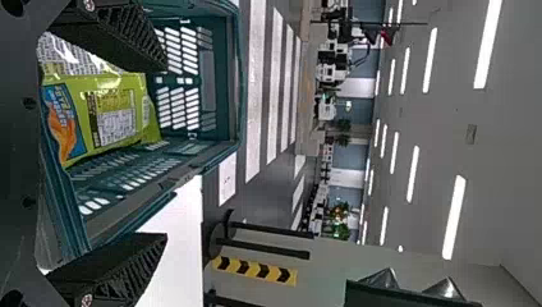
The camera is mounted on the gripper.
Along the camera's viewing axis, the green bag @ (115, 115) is 1 foot out.
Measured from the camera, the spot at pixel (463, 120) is 13 feet away.
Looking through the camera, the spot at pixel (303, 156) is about 27 feet away.
